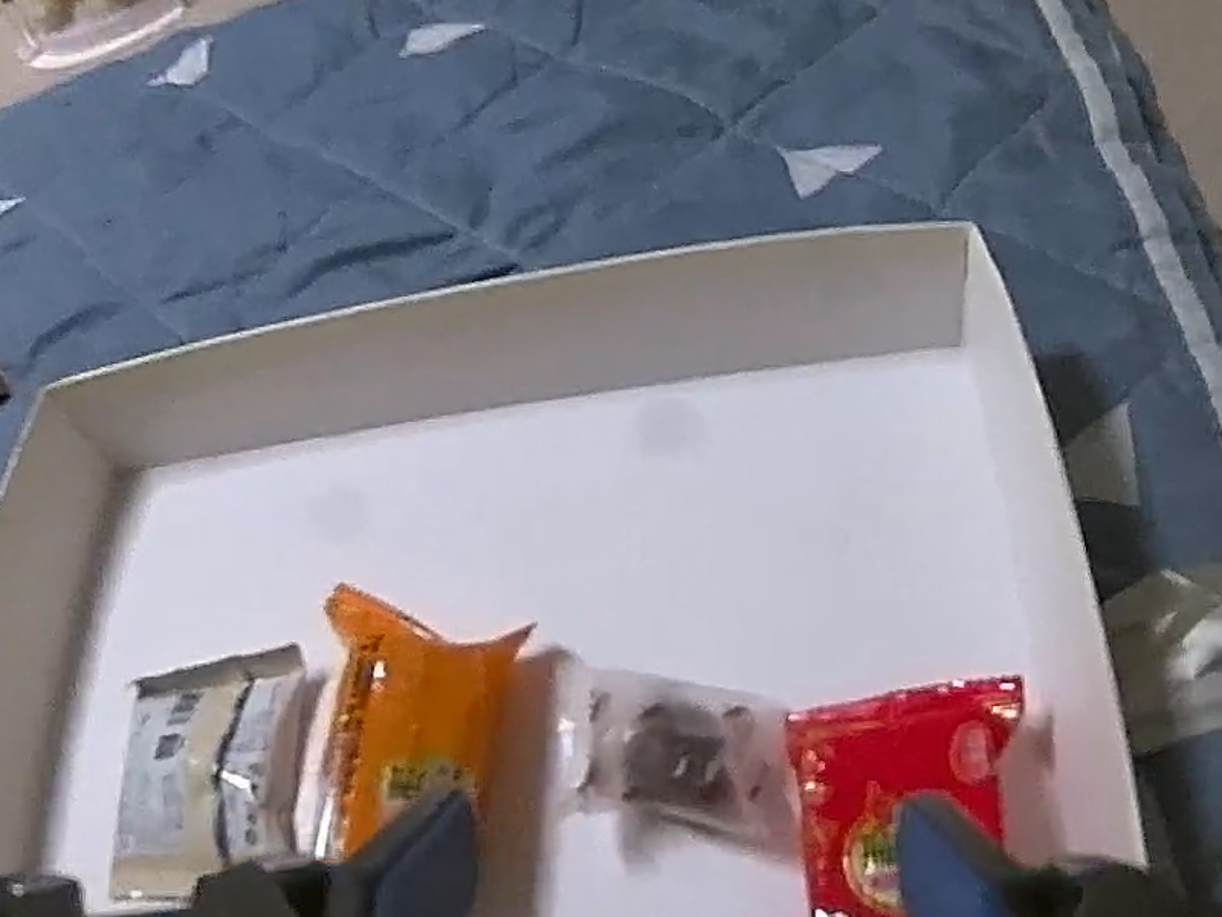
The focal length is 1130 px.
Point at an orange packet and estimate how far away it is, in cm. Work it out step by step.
Location: (416, 705)
Edge pixels: (324, 719), (491, 758)
Apparent span = √((491 − 324)² + (758 − 719)²) = 171 px
True span ≈ 4.5 cm
Distance from the camera = focal length × true span / apparent span = 1130 × 4.5 / 171 = 29.7 cm
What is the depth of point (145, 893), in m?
0.298
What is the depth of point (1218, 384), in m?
0.336
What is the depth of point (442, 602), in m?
0.336
